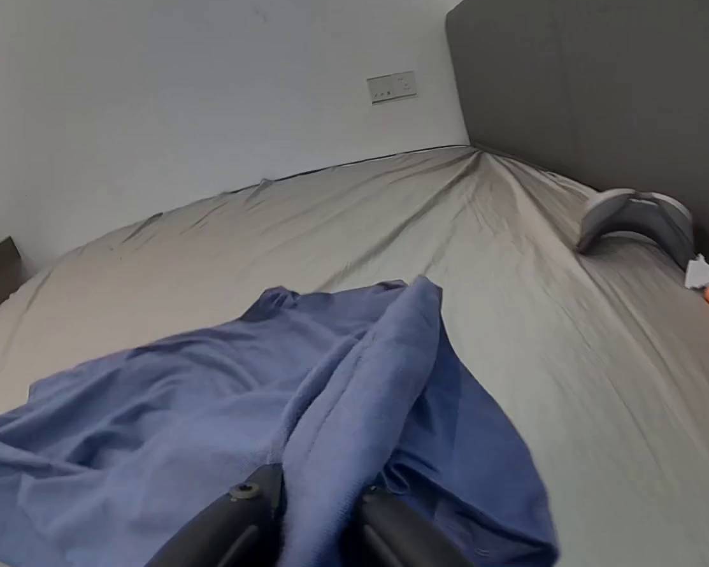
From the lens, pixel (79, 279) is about 0.89 m away.
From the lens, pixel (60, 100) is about 1.08 m away.
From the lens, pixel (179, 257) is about 0.79 m away.
